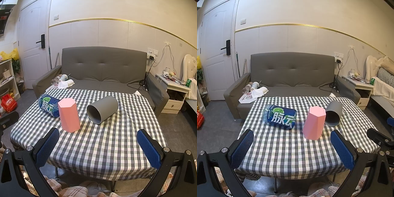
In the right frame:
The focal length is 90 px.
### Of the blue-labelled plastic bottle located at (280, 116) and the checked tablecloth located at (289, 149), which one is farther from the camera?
blue-labelled plastic bottle

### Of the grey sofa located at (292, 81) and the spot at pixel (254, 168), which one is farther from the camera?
grey sofa located at (292, 81)

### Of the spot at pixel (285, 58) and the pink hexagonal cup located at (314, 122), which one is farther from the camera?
spot at pixel (285, 58)

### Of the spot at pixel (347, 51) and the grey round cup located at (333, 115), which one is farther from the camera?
spot at pixel (347, 51)

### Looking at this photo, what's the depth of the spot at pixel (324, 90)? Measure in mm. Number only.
1147

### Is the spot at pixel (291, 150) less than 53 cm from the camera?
yes

